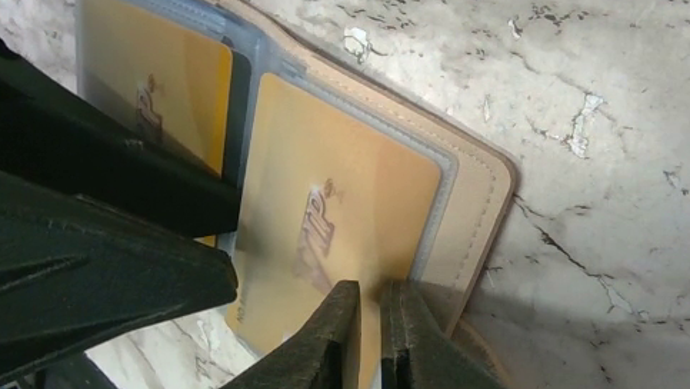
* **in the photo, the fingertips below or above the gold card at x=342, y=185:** below
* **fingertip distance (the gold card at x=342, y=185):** 3 centimeters
